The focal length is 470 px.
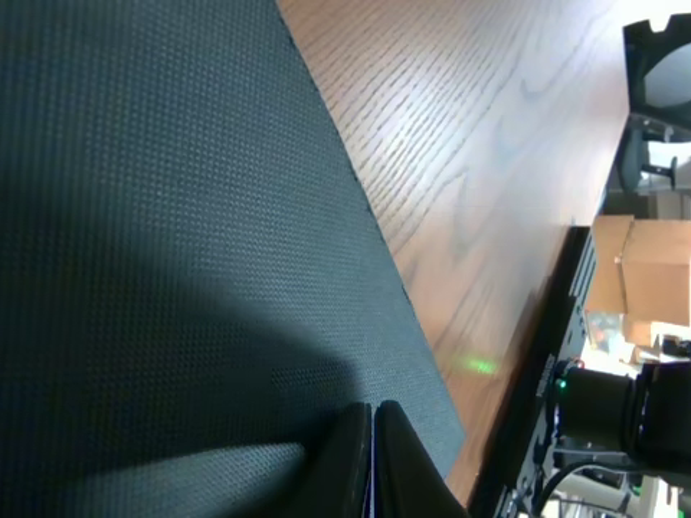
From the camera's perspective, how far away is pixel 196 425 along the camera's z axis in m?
0.085

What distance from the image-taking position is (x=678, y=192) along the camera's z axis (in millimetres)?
3306

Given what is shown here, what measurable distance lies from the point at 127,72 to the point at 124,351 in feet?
0.154

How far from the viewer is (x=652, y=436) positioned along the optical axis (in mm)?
339

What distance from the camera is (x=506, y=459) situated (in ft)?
1.223

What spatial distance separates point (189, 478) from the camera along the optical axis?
0.270 ft

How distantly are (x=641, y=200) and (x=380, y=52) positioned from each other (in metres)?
3.929

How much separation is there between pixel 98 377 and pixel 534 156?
1.362 feet

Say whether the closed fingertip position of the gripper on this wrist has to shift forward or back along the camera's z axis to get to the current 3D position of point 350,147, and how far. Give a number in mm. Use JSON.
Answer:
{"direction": "forward", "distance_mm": 126}

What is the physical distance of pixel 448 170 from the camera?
29.5 cm

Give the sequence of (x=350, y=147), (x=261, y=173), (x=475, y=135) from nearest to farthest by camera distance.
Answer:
(x=261, y=173)
(x=350, y=147)
(x=475, y=135)

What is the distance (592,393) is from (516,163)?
0.206 metres

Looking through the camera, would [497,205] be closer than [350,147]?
No

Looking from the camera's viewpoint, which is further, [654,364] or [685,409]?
[654,364]

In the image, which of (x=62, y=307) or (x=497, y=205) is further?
(x=497, y=205)

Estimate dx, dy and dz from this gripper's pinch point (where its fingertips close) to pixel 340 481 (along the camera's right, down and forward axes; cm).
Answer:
(-0.4, -0.4, -3.2)

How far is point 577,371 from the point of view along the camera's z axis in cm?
40.2

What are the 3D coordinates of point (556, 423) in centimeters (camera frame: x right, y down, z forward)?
(18.5, 14.5, 40.0)

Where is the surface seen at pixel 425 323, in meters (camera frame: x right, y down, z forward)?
(0.049, 0.039, 0.286)

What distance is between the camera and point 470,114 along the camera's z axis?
0.313 m

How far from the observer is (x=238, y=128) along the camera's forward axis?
0.093 metres

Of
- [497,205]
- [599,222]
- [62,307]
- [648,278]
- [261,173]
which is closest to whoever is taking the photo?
[62,307]

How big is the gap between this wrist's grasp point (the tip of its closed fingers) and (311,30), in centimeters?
16.7

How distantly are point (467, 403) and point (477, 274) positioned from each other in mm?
96

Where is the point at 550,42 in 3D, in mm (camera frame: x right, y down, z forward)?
(193, -204, 429)

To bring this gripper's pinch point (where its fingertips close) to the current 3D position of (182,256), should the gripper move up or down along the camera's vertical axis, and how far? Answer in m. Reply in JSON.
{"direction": "up", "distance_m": 0.034}

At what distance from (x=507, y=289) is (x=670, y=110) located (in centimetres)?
149.8
